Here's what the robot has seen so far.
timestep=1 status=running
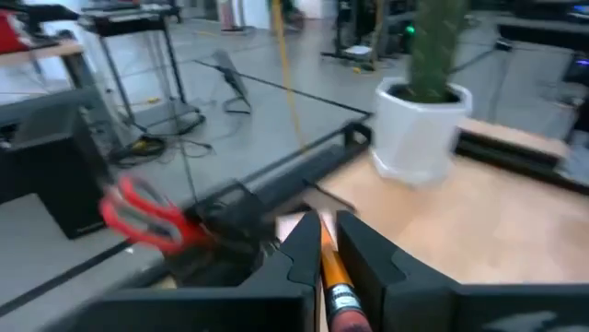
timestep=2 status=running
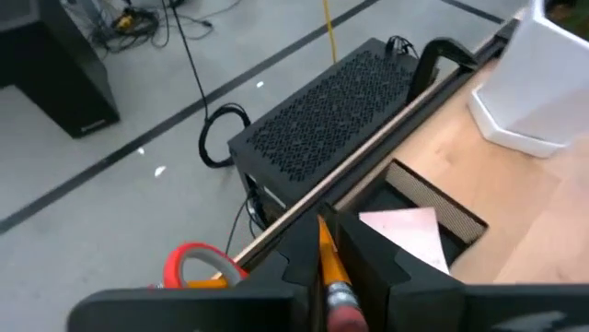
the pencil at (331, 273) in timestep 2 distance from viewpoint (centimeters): 7.9
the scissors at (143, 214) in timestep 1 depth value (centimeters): 25.7
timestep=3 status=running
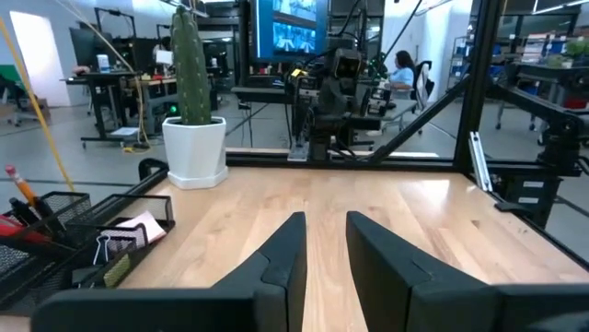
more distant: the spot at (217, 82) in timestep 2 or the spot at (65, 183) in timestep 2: spot at (217, 82) in timestep 2
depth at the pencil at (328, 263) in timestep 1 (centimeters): 8.6
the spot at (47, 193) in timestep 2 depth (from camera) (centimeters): 134.1
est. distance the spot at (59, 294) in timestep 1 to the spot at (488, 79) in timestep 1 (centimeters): 411.4
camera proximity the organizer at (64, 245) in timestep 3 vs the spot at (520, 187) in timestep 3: organizer at (64, 245) in timestep 3
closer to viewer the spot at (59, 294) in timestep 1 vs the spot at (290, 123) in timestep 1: spot at (59, 294) in timestep 1
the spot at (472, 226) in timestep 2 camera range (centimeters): 26.5
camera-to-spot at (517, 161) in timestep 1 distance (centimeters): 49.7
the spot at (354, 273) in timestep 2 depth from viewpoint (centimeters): 7.9
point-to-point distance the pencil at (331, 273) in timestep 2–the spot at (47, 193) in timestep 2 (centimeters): 170.6
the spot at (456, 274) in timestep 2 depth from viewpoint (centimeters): 28.2
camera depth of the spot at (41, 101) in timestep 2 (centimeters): 129.8
